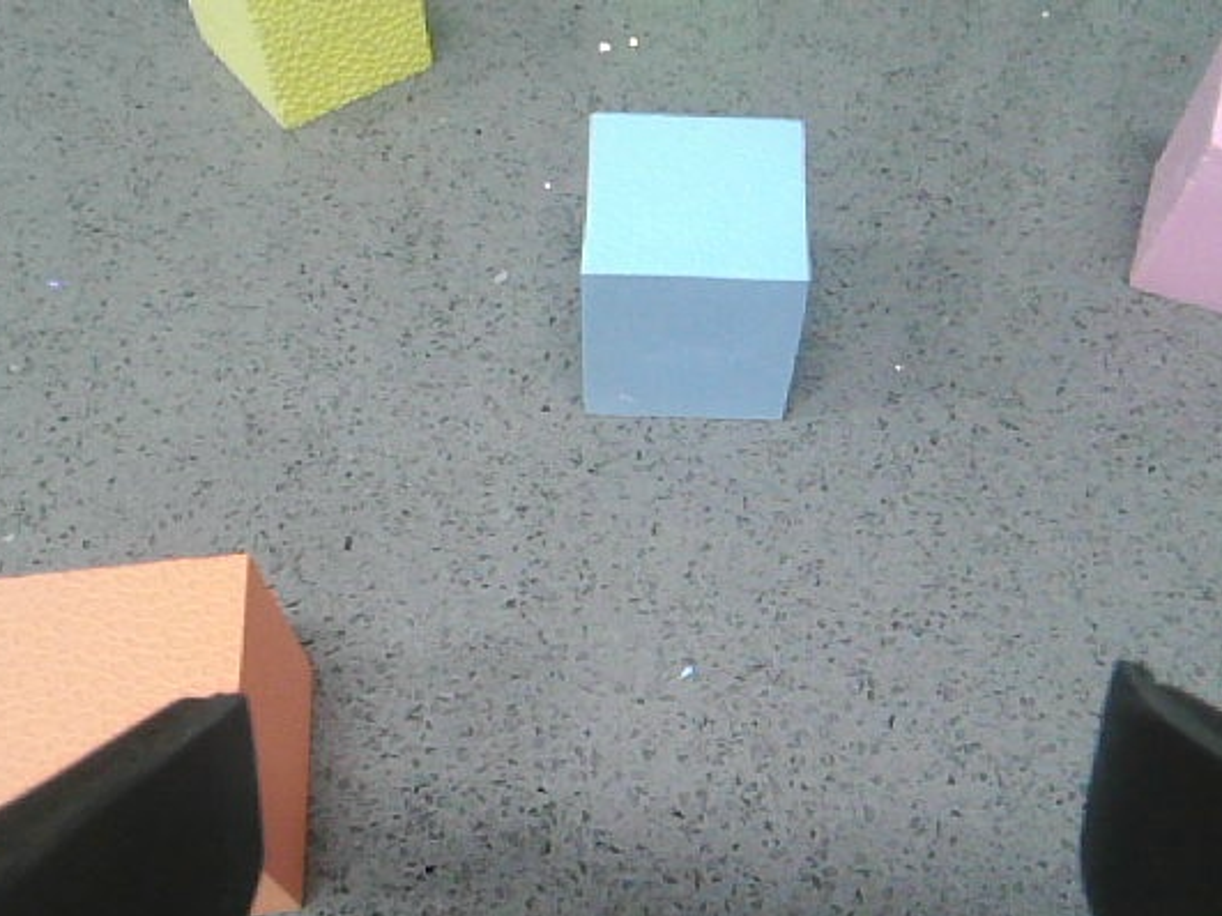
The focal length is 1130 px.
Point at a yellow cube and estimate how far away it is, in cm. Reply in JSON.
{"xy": [309, 56], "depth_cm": 37.7}
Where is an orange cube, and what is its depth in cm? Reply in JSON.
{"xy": [54, 661], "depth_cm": 22.1}
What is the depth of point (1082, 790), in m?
0.280
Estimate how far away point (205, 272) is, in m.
0.357
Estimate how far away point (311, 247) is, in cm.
36.5
